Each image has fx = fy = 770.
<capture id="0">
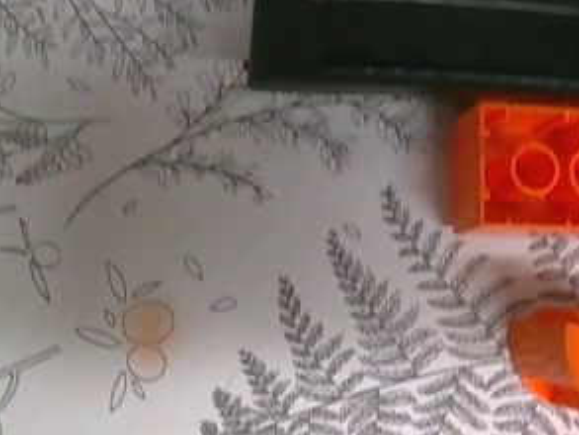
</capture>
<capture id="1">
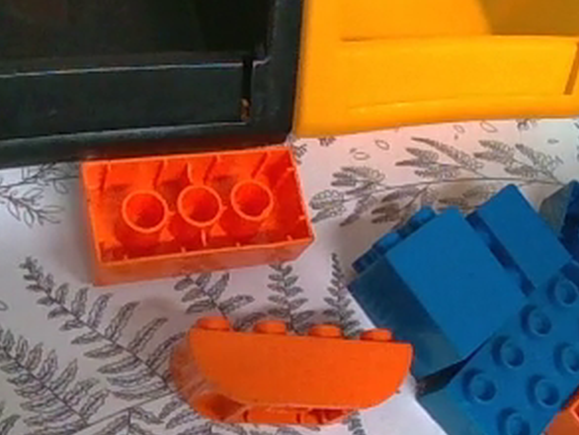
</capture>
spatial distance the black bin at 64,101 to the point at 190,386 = 0.08 m
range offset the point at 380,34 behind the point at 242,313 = 0.06 m
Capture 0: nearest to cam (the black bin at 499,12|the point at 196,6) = The black bin at 499,12
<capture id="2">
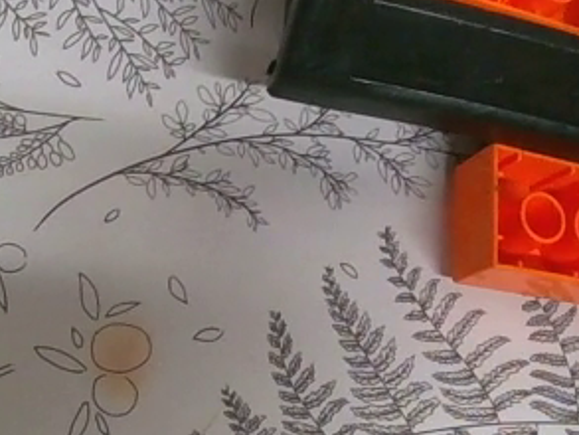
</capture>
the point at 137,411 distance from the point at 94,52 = 0.08 m
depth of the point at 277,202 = 0.19 m
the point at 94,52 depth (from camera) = 0.18 m
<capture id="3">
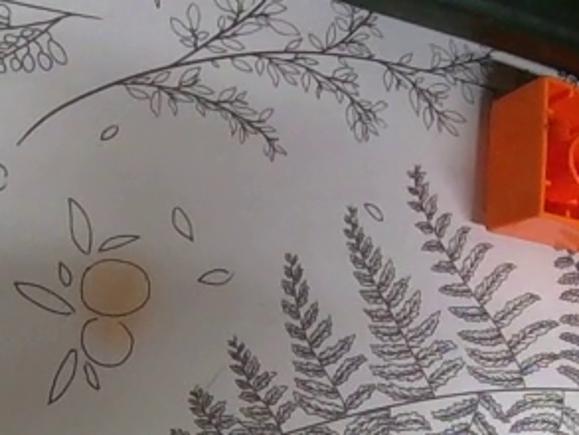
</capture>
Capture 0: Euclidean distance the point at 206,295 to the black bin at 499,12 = 0.10 m
